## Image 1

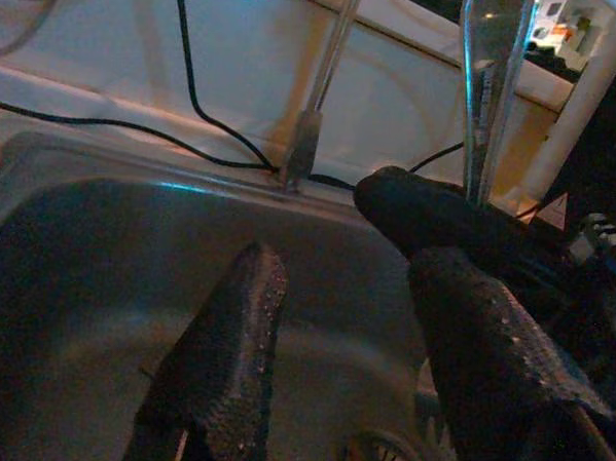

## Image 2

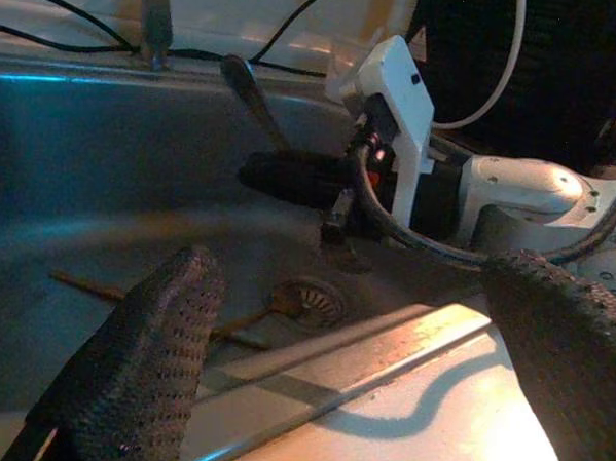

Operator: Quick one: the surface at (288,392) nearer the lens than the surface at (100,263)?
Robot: Yes
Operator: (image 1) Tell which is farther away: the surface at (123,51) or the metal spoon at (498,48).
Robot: I think the surface at (123,51).
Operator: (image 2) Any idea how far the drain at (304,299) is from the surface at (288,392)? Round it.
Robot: 13 in or so.
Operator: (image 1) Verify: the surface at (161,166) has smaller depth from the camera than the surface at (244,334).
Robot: No
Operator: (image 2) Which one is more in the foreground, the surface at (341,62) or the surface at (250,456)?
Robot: The closer one is the surface at (250,456).
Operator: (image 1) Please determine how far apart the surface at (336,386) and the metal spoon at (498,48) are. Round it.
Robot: My estimate is 17 in.
